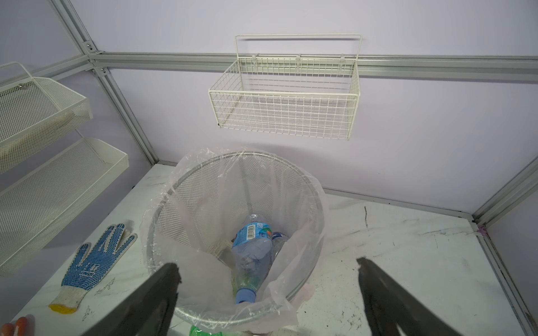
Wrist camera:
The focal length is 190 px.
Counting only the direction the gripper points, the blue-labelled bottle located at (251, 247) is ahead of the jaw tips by 213 millimetres.
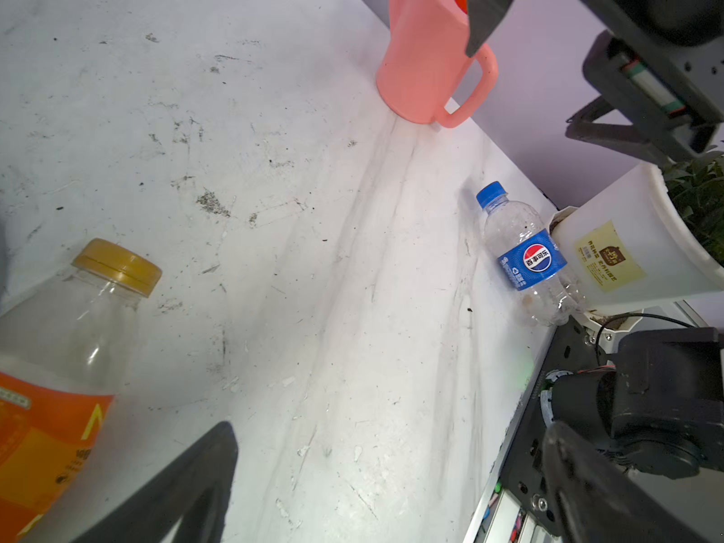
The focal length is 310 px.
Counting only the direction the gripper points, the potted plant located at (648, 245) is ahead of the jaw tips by 204 millimetres.
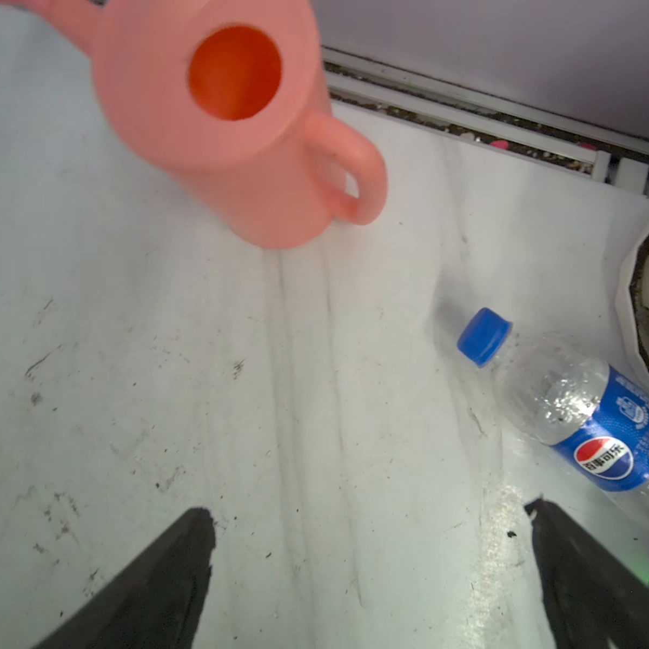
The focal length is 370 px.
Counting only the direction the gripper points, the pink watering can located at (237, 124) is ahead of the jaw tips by 103 millimetres.
